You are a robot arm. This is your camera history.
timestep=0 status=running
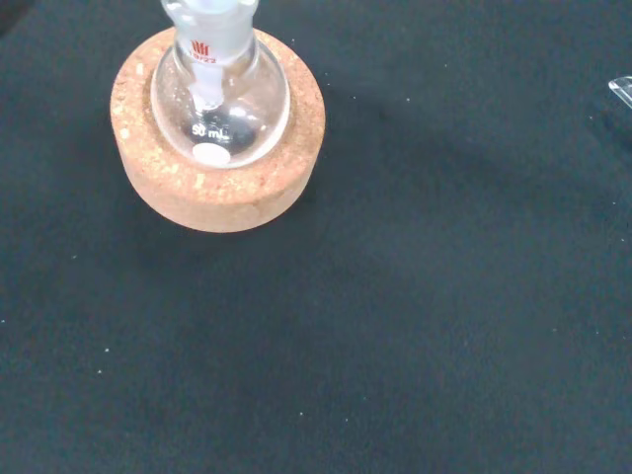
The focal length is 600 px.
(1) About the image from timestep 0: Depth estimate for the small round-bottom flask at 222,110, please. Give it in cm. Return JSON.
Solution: {"answer_cm": 20.6}
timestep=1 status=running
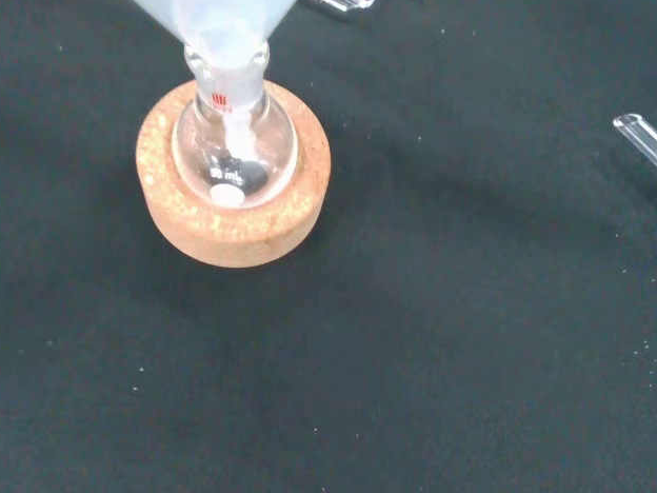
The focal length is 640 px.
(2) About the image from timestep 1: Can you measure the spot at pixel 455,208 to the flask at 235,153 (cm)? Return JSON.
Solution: {"answer_cm": 11.4}
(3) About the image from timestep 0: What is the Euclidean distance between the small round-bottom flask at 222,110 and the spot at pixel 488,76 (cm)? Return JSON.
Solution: {"answer_cm": 14.6}
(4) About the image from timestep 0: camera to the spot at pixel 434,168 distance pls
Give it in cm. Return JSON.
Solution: {"answer_cm": 26.7}
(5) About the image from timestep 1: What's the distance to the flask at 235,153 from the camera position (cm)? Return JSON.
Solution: {"answer_cm": 24.4}
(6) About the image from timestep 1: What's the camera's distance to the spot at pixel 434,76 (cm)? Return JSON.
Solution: {"answer_cm": 33.3}
